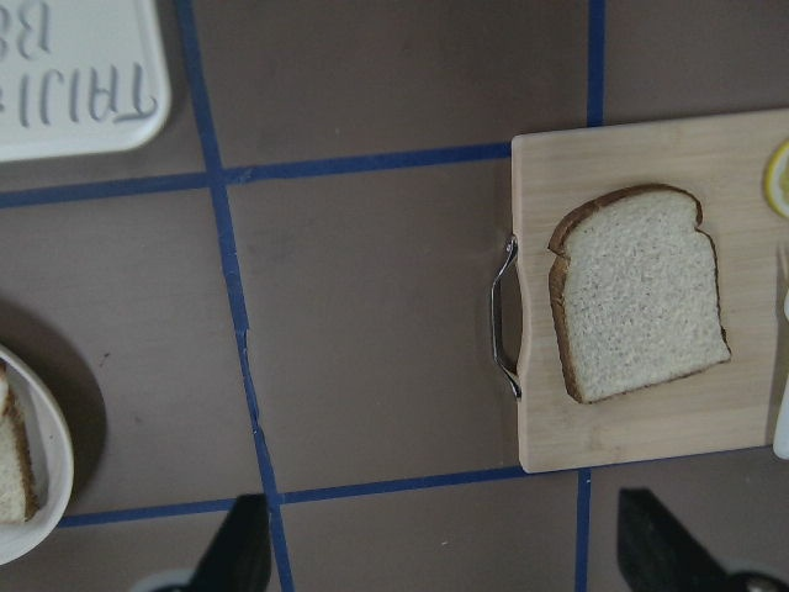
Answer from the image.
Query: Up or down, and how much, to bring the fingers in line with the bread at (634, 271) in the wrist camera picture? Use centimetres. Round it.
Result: 5 cm up relative to the gripper axis.
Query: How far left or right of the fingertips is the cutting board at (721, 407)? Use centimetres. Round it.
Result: That's 22 cm to the right.
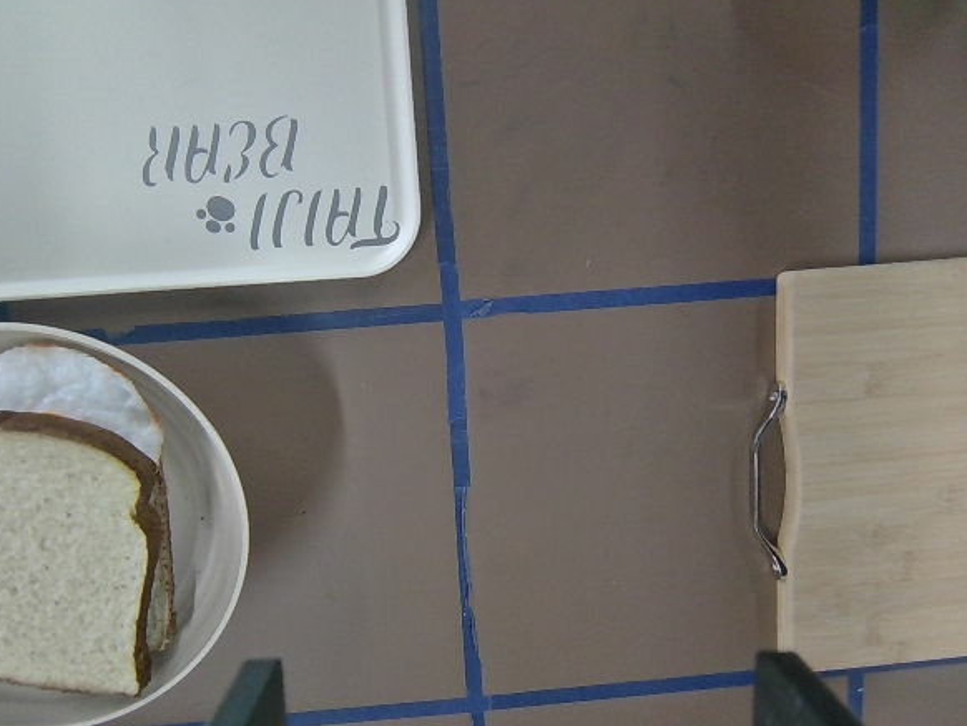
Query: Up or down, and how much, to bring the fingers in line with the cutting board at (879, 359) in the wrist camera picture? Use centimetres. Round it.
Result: 5 cm up relative to the gripper axis.
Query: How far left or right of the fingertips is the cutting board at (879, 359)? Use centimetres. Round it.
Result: That's 22 cm to the right.
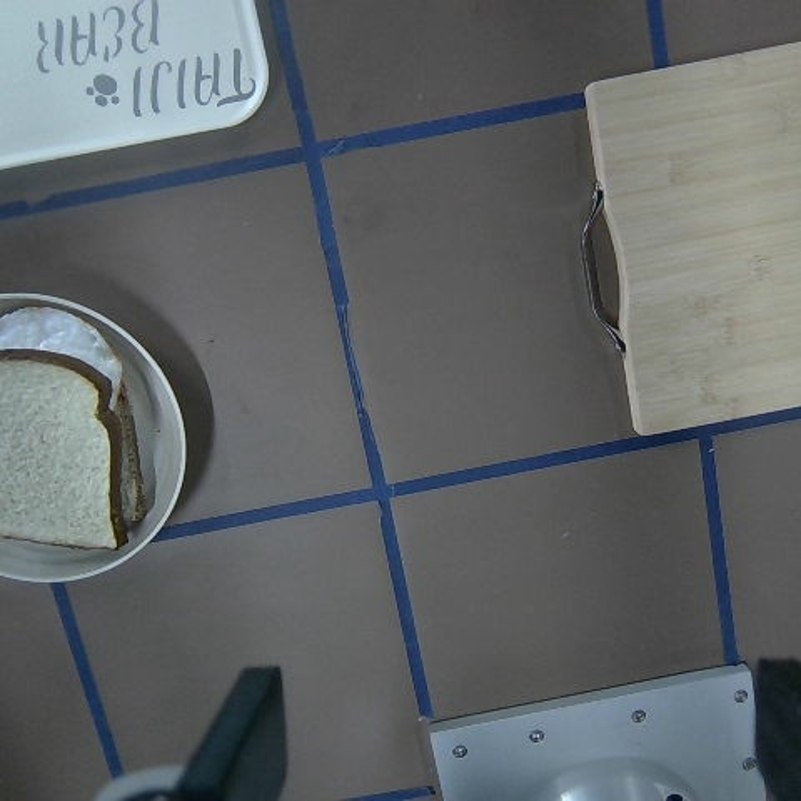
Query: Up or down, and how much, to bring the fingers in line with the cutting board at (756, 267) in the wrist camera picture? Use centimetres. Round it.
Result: 11 cm up relative to the gripper axis.
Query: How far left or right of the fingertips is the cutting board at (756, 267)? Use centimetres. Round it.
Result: That's 19 cm to the right.
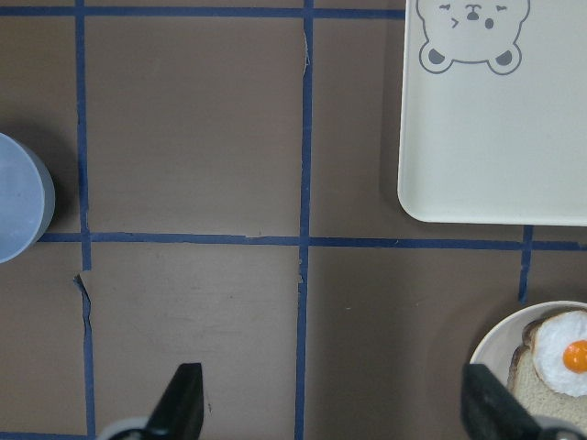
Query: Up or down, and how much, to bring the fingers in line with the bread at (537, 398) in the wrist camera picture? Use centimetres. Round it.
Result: 17 cm down relative to the gripper axis.
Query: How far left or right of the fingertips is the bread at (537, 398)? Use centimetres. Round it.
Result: That's 25 cm to the right.
